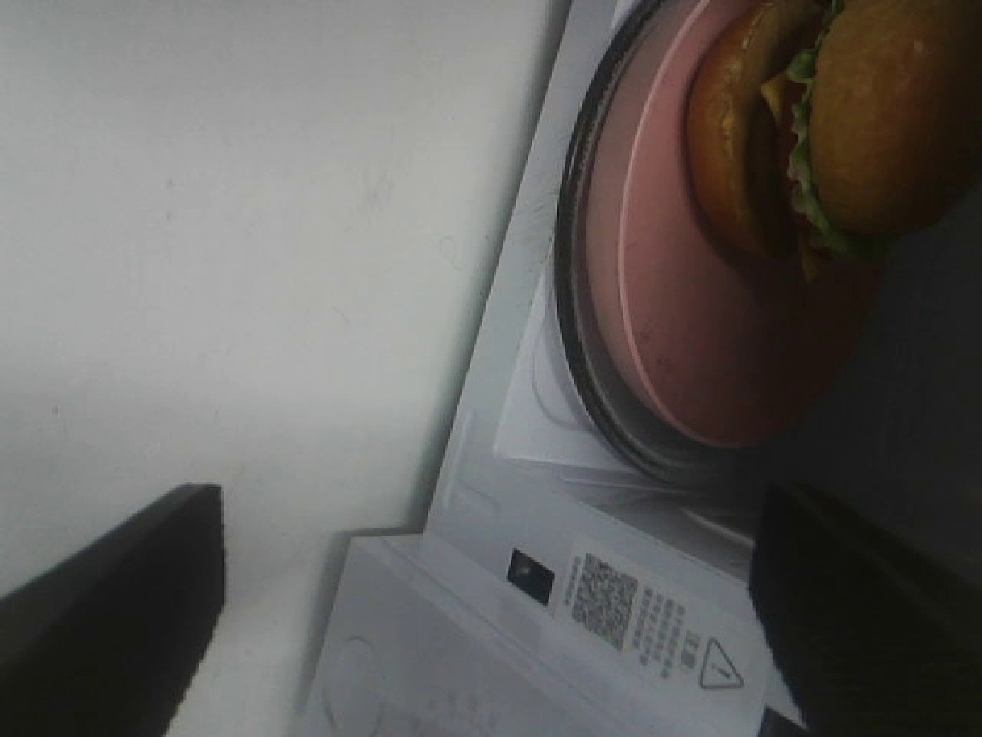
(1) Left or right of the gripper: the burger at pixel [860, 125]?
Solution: right
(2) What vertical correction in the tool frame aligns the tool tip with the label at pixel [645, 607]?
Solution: down by 66 millimeters
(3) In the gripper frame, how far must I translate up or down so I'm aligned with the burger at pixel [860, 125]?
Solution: up by 45 millimeters
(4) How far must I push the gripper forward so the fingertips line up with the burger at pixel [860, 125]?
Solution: ~179 millimeters
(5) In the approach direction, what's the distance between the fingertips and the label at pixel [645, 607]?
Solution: ~61 millimeters
